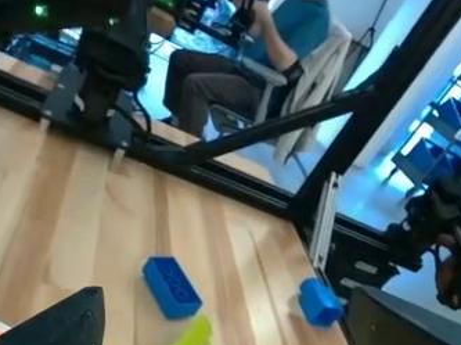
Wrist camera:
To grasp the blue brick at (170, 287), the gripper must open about 38 mm.
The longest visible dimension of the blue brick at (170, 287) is 70 mm.
